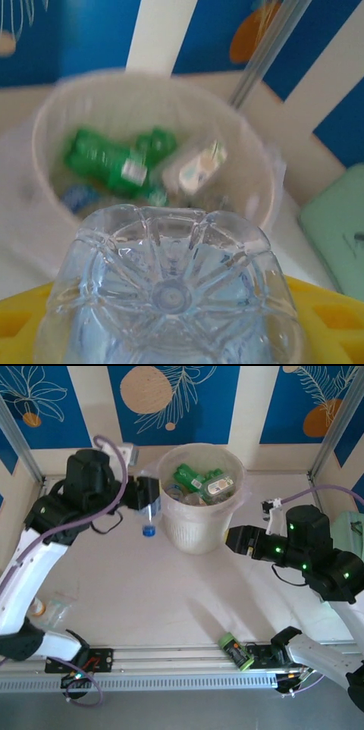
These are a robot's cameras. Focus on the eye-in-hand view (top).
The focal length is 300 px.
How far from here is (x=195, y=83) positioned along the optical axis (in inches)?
30.56

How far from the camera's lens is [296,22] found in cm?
72.6

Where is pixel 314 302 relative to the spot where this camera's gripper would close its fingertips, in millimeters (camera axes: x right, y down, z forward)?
(36, -6, -20)

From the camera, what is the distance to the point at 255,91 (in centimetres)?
87.2

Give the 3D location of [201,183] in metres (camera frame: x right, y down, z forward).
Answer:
(0.023, 0.001, 0.367)

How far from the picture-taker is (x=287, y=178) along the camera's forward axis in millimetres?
836

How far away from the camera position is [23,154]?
0.25 m

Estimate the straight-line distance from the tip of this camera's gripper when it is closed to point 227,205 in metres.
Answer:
0.30

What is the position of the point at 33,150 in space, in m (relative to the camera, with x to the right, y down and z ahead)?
(-0.130, -0.028, 0.253)

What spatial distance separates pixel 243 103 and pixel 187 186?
0.63m

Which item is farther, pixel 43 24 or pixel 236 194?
pixel 43 24

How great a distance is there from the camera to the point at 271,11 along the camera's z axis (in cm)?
71.3

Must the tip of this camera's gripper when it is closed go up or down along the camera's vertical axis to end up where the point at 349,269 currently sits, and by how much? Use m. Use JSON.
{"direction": "down", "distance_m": 0.146}

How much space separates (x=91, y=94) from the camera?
364 mm

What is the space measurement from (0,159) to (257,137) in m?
0.29

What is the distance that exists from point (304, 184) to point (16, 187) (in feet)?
2.42

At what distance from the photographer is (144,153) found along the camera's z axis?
0.40 metres

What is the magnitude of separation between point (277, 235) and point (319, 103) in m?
0.34

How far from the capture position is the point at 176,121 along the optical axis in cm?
43.8

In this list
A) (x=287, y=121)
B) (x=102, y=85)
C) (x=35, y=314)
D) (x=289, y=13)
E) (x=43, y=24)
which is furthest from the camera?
(x=287, y=121)

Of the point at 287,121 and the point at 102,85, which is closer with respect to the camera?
the point at 102,85

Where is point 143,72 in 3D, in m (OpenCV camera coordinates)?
(-0.050, -0.141, 0.382)

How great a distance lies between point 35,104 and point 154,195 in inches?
14.82

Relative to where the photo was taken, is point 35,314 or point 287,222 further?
point 287,222

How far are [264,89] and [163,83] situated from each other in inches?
21.10

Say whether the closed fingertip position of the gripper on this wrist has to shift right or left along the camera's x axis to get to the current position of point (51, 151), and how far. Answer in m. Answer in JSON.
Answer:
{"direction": "left", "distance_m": 0.143}

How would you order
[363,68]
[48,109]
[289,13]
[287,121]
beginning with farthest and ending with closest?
[287,121]
[289,13]
[363,68]
[48,109]
